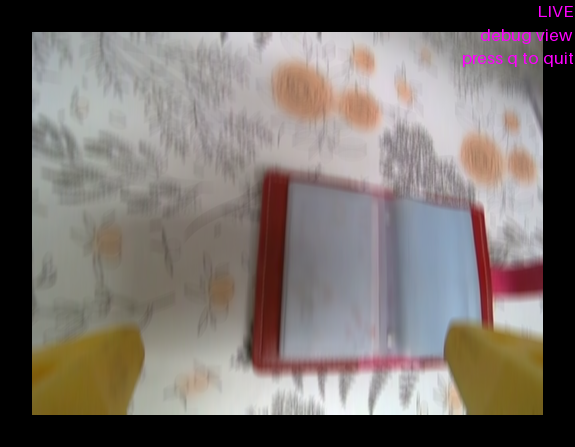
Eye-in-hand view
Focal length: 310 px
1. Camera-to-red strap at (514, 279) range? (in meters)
0.203 meters
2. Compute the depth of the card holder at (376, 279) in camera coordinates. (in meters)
0.177 meters
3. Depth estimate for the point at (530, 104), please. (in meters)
0.265 meters
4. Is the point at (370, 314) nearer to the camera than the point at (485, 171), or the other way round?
the point at (370, 314)
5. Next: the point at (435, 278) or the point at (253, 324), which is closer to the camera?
the point at (253, 324)
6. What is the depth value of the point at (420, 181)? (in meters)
0.211 meters
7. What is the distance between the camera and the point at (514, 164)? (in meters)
0.245 meters
